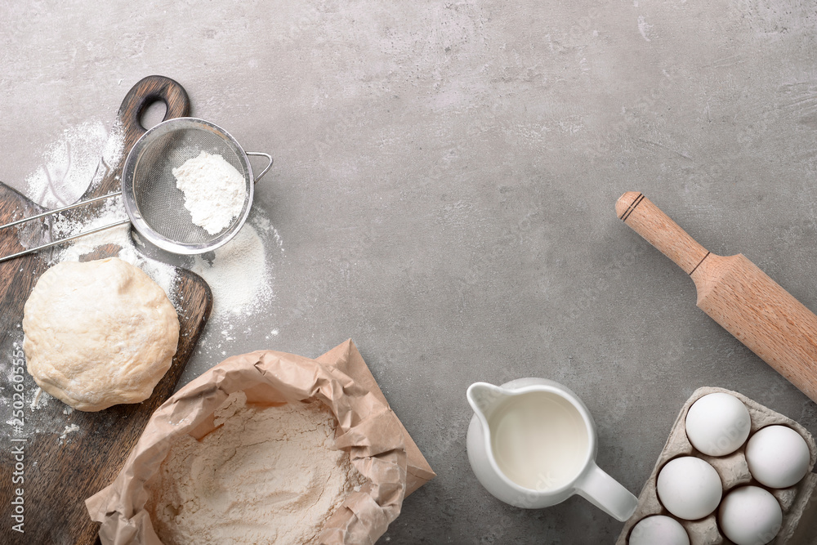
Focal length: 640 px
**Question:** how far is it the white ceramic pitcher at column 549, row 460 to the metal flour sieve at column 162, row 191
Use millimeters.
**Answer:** Close to 344 mm.

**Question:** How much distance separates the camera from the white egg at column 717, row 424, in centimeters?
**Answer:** I'd say 41.6 cm.

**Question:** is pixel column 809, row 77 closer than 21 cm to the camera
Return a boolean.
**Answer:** false

